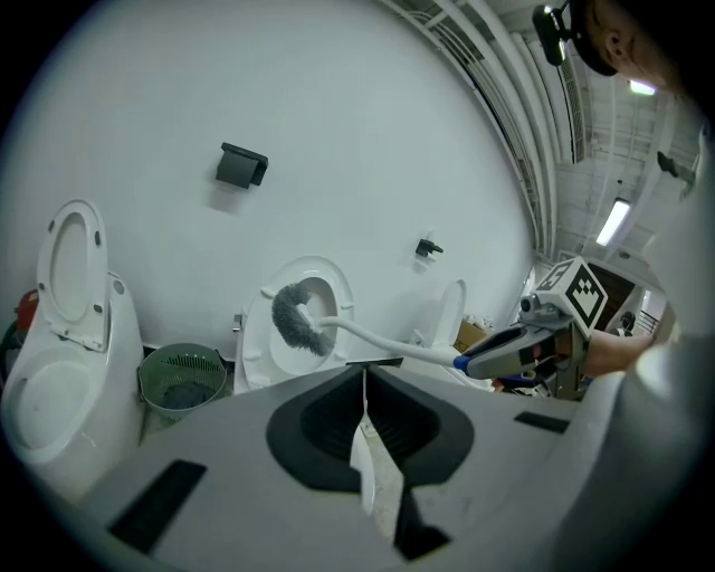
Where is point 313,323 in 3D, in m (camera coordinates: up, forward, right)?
(-0.053, 0.218, -0.064)

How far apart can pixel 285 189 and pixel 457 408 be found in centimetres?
83.1

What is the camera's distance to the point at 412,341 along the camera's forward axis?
1.184 meters

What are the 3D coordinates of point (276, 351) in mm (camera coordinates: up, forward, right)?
(-207, 464, -260)

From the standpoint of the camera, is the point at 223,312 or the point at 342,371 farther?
the point at 223,312

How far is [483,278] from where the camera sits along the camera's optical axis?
5.832 ft

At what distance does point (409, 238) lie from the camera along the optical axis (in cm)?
105.6

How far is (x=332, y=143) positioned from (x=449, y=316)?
1356 mm

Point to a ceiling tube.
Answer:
[613, 222]

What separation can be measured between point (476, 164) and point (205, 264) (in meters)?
1.964

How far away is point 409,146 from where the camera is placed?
0.805m

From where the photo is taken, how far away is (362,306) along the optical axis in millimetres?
1085

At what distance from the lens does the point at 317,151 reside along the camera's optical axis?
0.630 meters

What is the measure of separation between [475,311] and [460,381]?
1.530 metres

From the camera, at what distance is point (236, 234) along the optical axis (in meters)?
0.608

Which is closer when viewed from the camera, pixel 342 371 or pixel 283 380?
pixel 342 371

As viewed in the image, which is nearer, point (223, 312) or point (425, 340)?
point (223, 312)

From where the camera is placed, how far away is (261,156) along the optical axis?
0.466 meters
